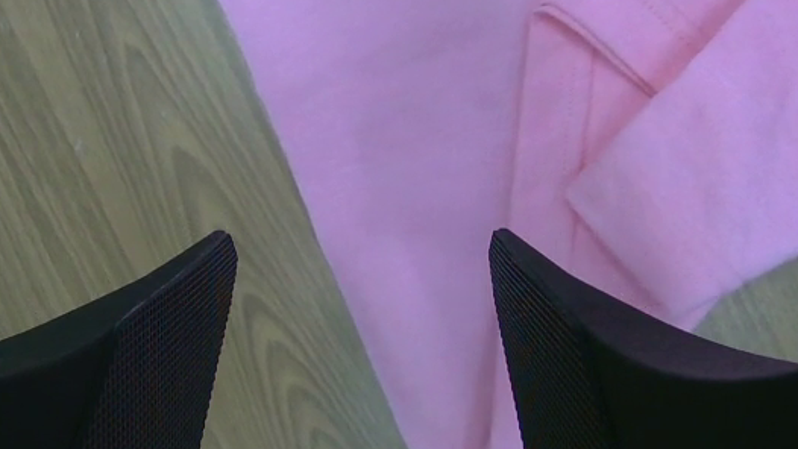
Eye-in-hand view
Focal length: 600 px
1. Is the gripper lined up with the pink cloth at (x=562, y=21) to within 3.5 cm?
no
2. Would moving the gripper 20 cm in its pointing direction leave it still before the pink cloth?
no
